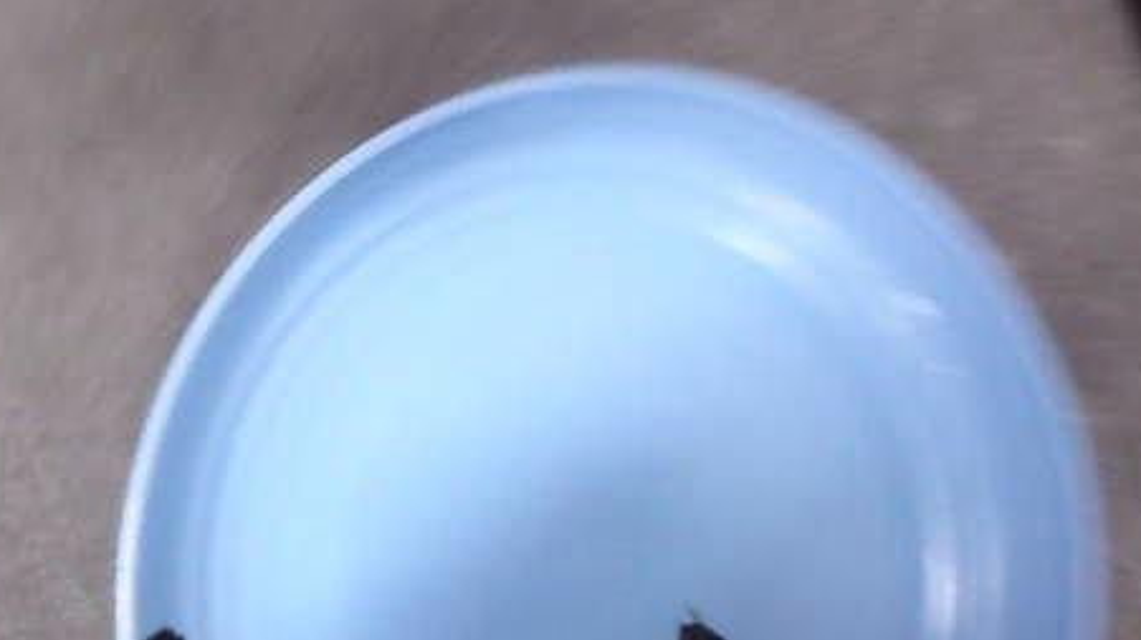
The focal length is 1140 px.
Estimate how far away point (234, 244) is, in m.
0.229
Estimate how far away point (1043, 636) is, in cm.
24.2
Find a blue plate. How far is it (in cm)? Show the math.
Location: (616, 352)
Edge pixels: (122, 536), (1099, 536)
Span in the image = 1099 - 122 = 977 px
True span ≈ 19.8 cm
Depth = focal length × true span / span in the image = 1140 × 19.8 / 977 = 23.1 cm
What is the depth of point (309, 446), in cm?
22.1
